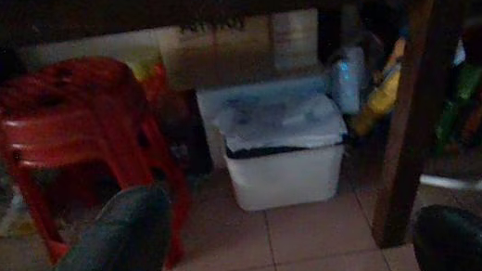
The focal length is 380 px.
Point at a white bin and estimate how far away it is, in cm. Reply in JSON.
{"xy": [298, 176], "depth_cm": 104.3}
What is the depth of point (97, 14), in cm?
50.3
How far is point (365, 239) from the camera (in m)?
1.01
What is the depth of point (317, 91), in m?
1.09
